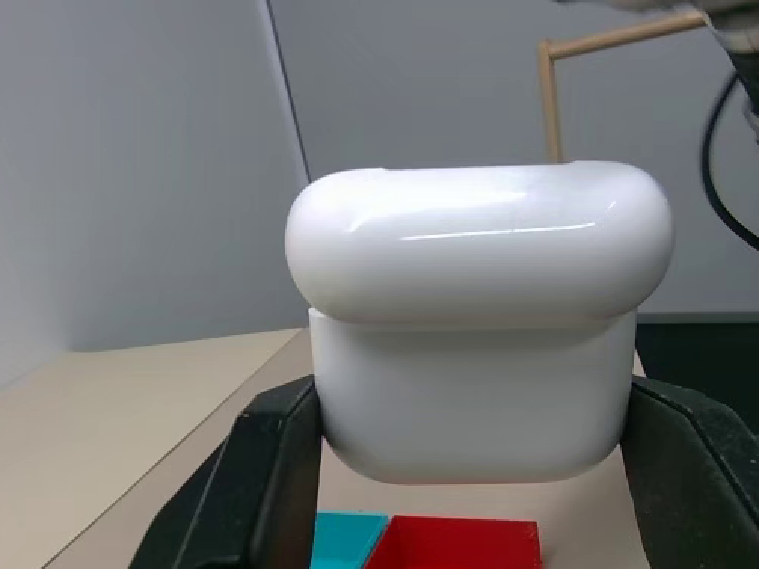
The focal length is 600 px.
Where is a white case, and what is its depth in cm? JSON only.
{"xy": [482, 325], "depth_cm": 7.8}
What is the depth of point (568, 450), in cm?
9.0
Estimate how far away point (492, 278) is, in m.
0.073
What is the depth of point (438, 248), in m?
0.073
